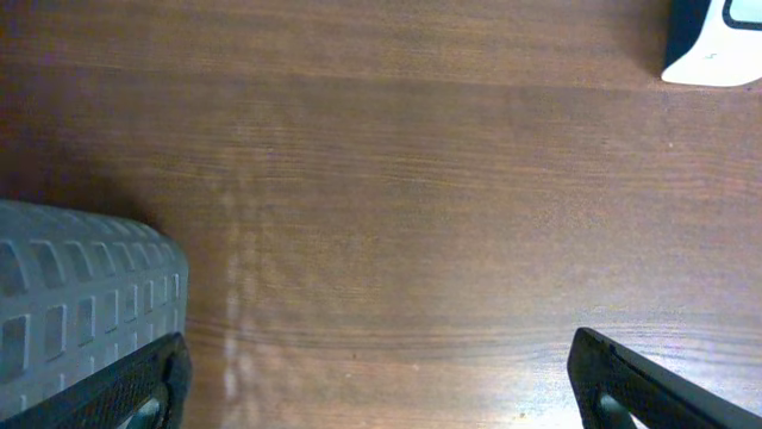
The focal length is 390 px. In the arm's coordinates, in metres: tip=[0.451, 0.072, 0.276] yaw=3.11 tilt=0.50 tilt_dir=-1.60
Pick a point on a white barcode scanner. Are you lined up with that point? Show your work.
White barcode scanner: at (712, 58)
Where the gripper would land: (380, 262)
Gap right in the image ≈ 0.295 m
Gap up in the image ≈ 0.189 m
Image right, in the arm's axes = (cos(yaw), sin(yaw)) = (cos(3.11), sin(3.11)) = (-1.000, 0.032)
Image up, in the arm's axes = (-sin(yaw), cos(yaw)) = (-0.032, -1.000)
Move = gap right × image right + gap up × image up = 0.295 × (-1.000, 0.032) + 0.189 × (-0.032, -1.000) = (-0.301, -0.180) m
New position = tip + move = (0.451, 0.072) + (-0.301, -0.180) = (0.150, -0.108) m
Length of the move = √((-0.301)² + (-0.180)²) = 0.351 m
Lined up (within 0.02 m)? 0.351 ≥ 0.02, so no
